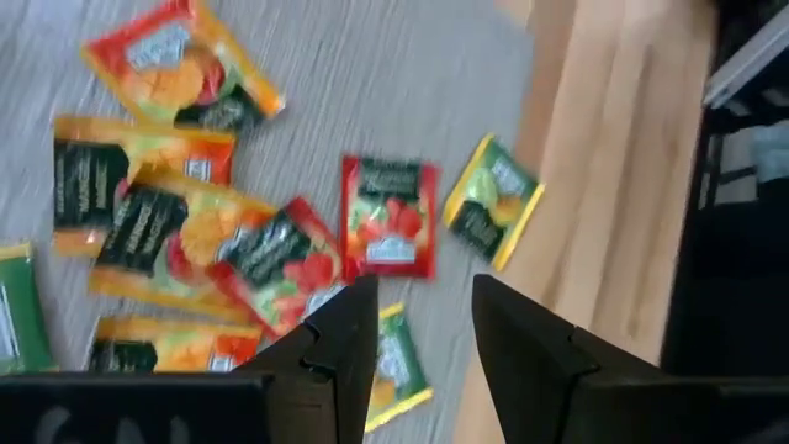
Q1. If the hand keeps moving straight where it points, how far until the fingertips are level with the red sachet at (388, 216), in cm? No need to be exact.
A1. That'd be 14 cm.

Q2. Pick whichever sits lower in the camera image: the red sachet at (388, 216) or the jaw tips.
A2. In the camera image, the jaw tips appear lower than the red sachet at (388, 216).

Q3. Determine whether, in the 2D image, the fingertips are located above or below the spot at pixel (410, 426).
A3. The fingertips appear above the spot at pixel (410, 426) in the 2D image.

